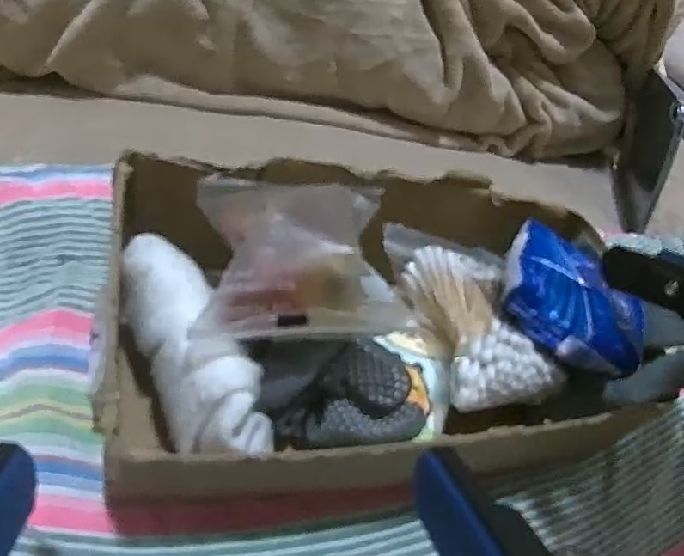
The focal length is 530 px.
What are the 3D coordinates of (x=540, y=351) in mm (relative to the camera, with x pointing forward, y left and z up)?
(216, -87, -30)

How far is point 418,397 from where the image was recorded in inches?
7.85

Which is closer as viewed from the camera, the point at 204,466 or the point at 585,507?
the point at 204,466

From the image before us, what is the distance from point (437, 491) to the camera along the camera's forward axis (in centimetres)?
10.9

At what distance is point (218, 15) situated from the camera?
0.366 metres

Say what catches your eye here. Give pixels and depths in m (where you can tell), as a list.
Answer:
- open cardboard box (267, 475): 0.150 m
- blue tissue pack (564, 308): 0.214 m
- clear plastic bag (293, 265)

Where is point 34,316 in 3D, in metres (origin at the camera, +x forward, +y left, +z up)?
(0.205, 0.135, -0.016)

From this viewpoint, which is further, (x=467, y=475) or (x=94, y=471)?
(x=94, y=471)

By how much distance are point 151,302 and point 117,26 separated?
0.278m

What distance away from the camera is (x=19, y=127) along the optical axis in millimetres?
324

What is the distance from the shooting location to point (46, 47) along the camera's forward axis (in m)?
0.334

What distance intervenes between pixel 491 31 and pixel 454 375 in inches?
15.40

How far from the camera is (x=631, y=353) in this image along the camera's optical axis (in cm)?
21.5

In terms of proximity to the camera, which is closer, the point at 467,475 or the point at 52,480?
the point at 467,475

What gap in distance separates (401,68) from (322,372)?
33.6 centimetres

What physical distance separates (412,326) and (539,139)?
40.6 cm

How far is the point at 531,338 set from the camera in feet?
0.714

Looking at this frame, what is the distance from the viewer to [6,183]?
0.232 meters
